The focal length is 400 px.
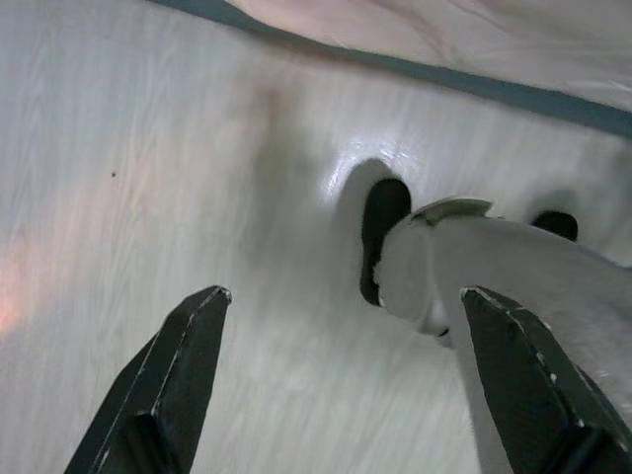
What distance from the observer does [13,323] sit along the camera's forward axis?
2.177ft

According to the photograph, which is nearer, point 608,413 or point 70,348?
point 608,413

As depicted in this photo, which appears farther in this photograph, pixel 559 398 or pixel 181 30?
pixel 181 30

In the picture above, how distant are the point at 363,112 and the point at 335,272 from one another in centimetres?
23.8

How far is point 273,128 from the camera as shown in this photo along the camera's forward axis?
57.9 cm

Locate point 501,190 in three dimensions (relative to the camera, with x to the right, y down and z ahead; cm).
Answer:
(26.4, -6.6, 58.1)

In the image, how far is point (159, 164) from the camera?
596 millimetres

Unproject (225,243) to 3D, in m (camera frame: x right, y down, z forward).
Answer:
(-0.143, 0.012, 0.614)

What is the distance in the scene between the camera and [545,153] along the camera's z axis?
571mm

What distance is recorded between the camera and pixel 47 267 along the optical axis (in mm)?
640

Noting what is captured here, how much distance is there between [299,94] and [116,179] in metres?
0.304

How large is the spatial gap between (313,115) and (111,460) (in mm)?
552

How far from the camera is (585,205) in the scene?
0.583 m

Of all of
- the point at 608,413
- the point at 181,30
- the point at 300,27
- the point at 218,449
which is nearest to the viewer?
the point at 608,413

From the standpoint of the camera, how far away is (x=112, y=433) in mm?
64

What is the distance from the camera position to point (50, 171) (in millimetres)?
608

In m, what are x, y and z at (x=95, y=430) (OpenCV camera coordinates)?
(-0.036, 0.032, 0.065)

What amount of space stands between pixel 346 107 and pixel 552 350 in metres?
0.531

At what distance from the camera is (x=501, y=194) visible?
0.582 meters

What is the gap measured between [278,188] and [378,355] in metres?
0.308

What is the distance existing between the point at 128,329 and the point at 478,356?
2.156 feet

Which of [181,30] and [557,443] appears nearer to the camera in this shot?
[557,443]

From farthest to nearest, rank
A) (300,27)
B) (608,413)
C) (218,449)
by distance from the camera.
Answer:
(218,449) > (300,27) > (608,413)
